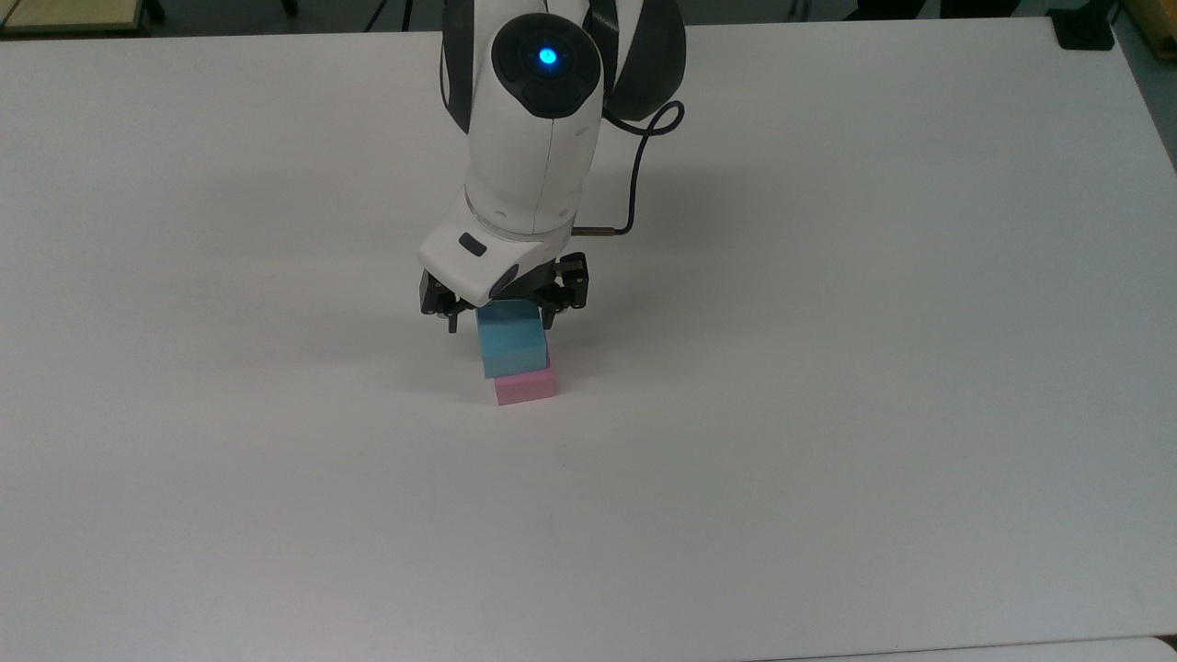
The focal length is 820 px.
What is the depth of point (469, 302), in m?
0.599
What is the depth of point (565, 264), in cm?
72.6
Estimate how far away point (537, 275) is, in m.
0.666
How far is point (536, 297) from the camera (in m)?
0.732
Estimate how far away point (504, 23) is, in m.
0.505
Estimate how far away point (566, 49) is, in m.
0.503
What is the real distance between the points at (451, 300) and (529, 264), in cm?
15.6
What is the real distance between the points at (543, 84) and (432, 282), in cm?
25.2
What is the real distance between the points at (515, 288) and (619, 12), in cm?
22.7
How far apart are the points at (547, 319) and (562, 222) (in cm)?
20.4
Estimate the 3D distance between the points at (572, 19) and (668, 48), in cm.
7.1
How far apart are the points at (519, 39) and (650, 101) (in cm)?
13.9
